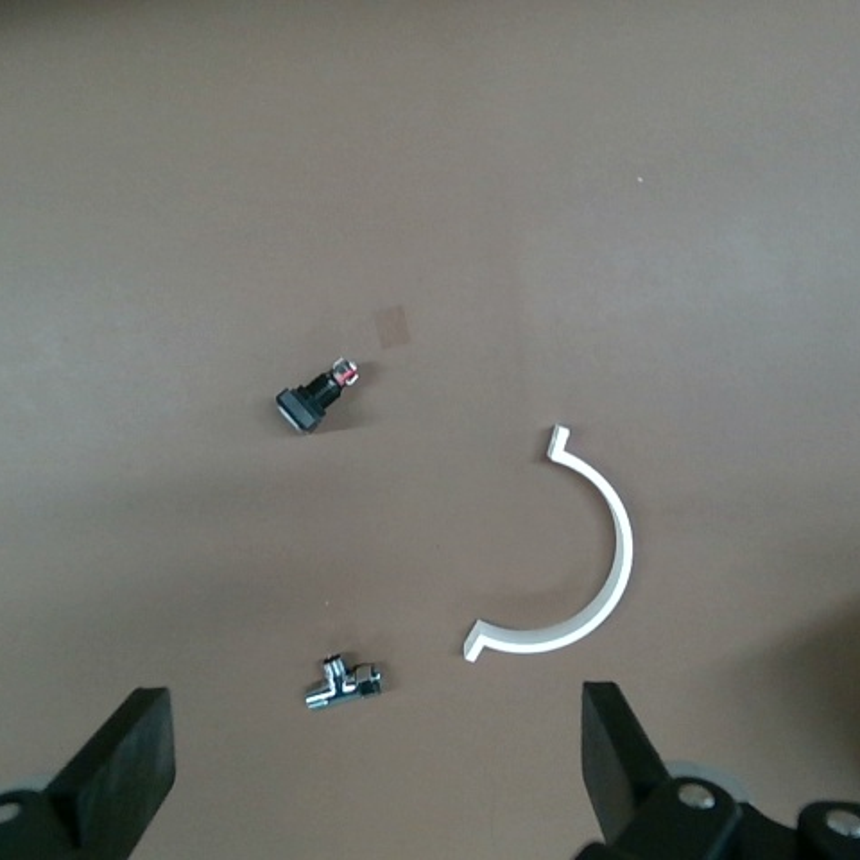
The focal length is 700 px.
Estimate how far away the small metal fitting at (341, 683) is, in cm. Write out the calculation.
Real size ≈ 3.6 cm
Endpoints: (335, 654), (345, 700)
Size in pixels = √((345 − 335)² + (700 − 654)²) = 47 px
Distance = focal length × real size / size in pixels = 700 × 3.6 / 47 = 53.6 cm
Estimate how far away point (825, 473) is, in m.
0.53
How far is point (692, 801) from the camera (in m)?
0.10
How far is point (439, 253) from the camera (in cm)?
51.8
